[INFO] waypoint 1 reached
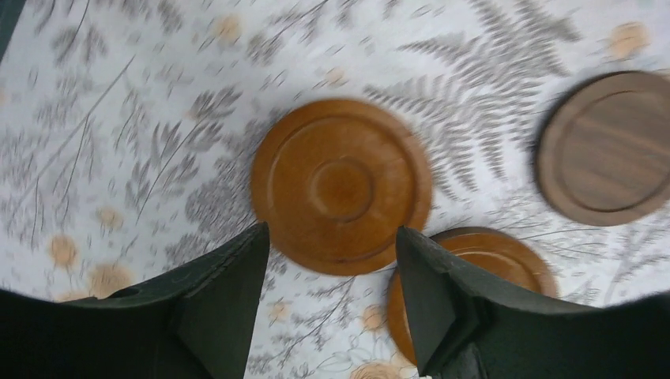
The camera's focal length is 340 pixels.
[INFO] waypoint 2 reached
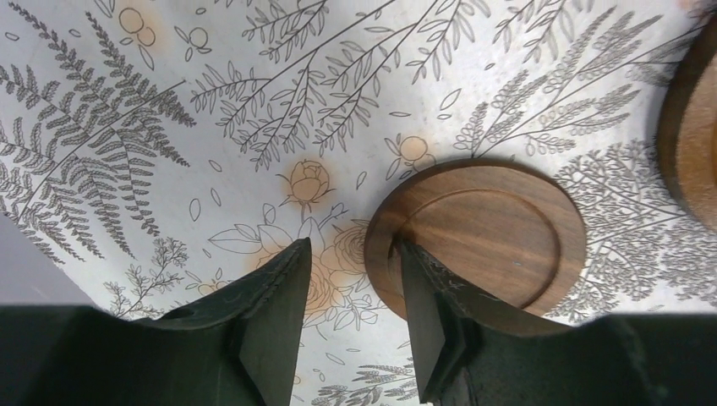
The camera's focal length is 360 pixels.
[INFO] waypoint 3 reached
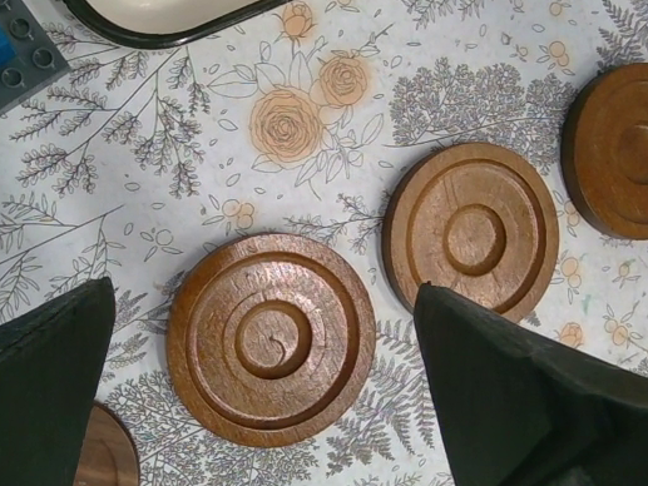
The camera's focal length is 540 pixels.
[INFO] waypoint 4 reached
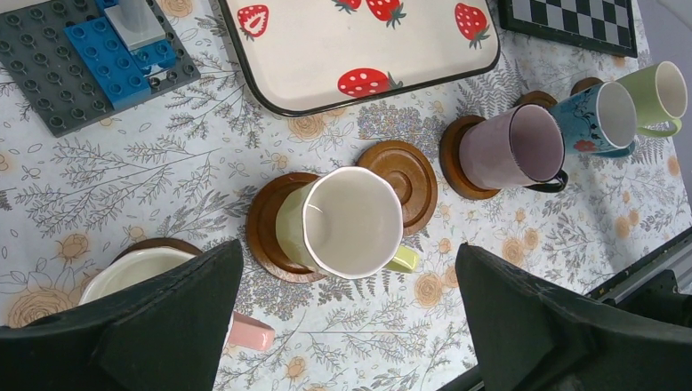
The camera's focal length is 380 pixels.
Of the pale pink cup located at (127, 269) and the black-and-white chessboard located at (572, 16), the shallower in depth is the pale pink cup.
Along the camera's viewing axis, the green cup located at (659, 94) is 20.8 inches out.
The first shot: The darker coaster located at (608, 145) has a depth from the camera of 7.6 inches.
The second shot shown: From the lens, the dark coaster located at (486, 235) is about 5.7 inches away.
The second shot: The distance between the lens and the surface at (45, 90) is 5.6 inches.
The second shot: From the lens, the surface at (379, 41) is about 4.7 inches away.
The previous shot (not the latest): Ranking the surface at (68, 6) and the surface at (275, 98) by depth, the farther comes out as the surface at (275, 98).
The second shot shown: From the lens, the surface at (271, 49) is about 4.9 inches away.
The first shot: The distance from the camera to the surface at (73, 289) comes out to 9.5 inches.
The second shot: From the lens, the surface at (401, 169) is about 5.6 inches away.
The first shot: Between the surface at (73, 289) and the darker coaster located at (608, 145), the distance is 14.2 inches.
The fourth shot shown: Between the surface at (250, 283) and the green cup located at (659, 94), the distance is 23.8 inches.
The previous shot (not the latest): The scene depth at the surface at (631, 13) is 14.0 inches.
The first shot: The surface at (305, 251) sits 8.4 inches from the camera.
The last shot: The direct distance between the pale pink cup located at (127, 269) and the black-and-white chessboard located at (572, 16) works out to 27.0 inches.
